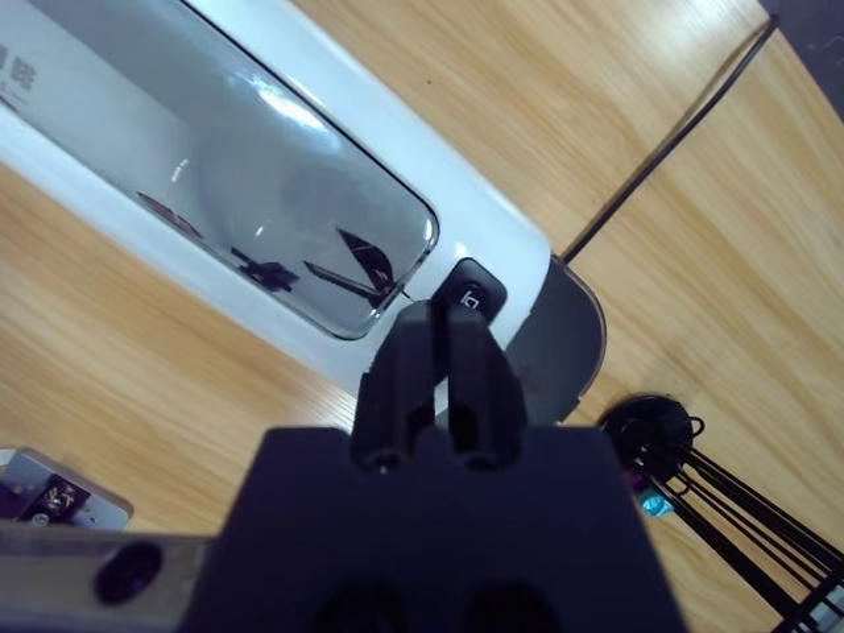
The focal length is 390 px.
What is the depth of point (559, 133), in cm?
32.6
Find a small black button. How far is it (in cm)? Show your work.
Position in the image: (470, 286)
Endpoints: (447, 277), (496, 313)
Apparent size = √((496 − 447)² + (313 − 277)²) = 61 px
Real size ≈ 2.0 cm
Distance from the camera = focal length × real size / apparent size = 390 × 2.0 / 61 = 12.8 cm
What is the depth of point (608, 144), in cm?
33.2
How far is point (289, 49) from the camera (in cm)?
10.9
